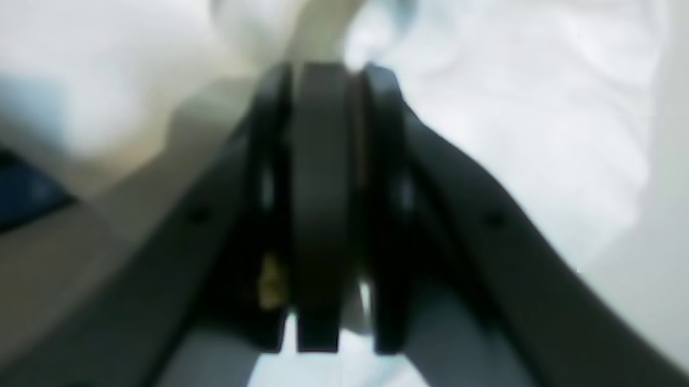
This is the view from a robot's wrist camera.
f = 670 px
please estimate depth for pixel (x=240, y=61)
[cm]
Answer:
14.4 centimetres
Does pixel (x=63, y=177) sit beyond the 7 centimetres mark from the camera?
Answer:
yep
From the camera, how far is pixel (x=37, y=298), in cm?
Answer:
14.1 centimetres
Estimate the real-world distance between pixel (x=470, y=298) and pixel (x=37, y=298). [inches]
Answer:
4.0 inches
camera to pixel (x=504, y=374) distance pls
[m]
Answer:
0.068 metres
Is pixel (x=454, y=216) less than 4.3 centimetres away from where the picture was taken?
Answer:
nope
